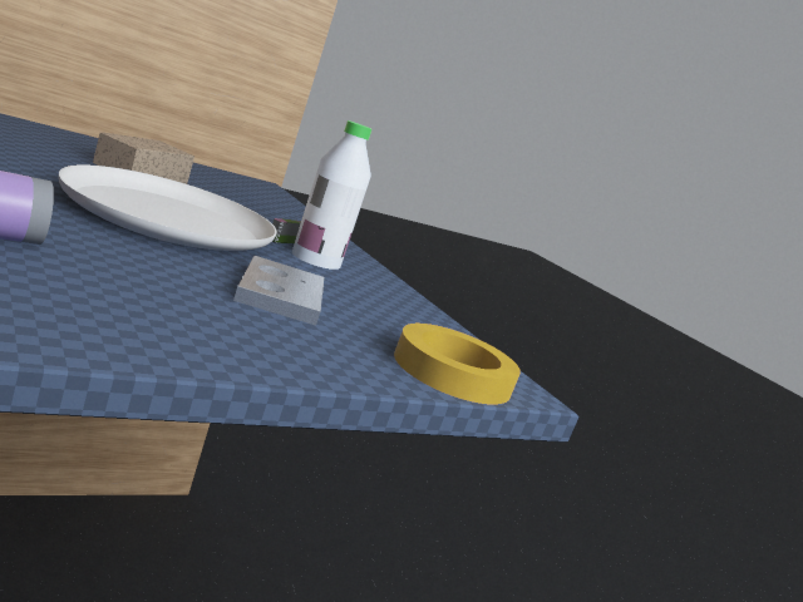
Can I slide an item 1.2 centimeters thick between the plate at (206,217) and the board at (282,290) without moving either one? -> Yes.
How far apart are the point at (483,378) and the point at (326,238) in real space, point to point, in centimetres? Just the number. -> 32.4
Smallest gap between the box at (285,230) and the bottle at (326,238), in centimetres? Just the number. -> 2.1
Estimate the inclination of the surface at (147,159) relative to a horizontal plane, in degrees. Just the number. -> 90
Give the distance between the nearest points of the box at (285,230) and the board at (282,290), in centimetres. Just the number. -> 14.2
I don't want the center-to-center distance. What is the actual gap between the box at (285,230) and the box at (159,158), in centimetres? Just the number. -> 20.7
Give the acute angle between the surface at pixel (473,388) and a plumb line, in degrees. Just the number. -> 0
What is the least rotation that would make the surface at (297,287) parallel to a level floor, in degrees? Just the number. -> 0
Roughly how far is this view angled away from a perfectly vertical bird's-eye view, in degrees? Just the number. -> 76
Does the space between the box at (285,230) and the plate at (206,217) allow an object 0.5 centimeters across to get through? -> Yes.
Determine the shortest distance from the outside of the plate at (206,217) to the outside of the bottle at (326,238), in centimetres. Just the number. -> 2.8
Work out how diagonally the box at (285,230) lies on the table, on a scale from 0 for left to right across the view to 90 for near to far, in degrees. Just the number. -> 55
